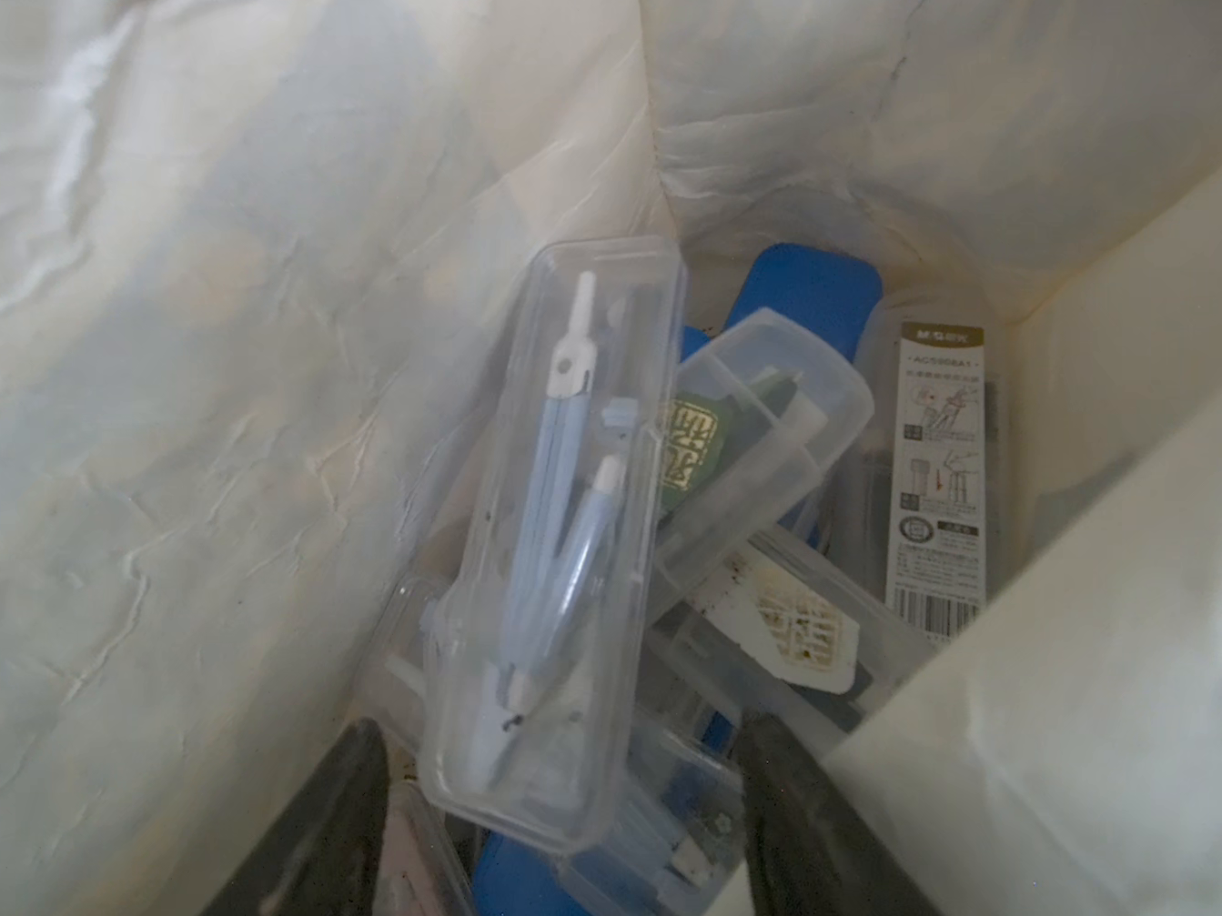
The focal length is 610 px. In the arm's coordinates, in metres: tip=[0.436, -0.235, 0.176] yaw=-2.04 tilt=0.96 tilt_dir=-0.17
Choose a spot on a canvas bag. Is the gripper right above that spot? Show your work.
Canvas bag: pixel (74, 335)
Going straight down, the gripper lands at: (687, 730)
Gap right in the image ≈ -0.046 m
Gap up in the image ≈ 0.048 m
Image right, in the arm's axes = (cos(yaw), sin(yaw)) = (cos(-2.04), sin(-2.04)) = (-0.452, -0.892)
Image up, in the arm's axes = (-sin(yaw), cos(yaw)) = (0.892, -0.452)
Move = gap right · image right + gap up · image up = -0.046 · (-0.452, -0.892) + 0.048 · (0.892, -0.452) = (0.064, 0.019) m
Target = tip + move = (0.436, -0.235) + (0.064, 0.019) = (0.500, -0.216) m
Distance to move = √(0.064² + 0.019²) = 0.067 m
Lined up (within 0.02 m)? 0.067 ≥ 0.02, so no
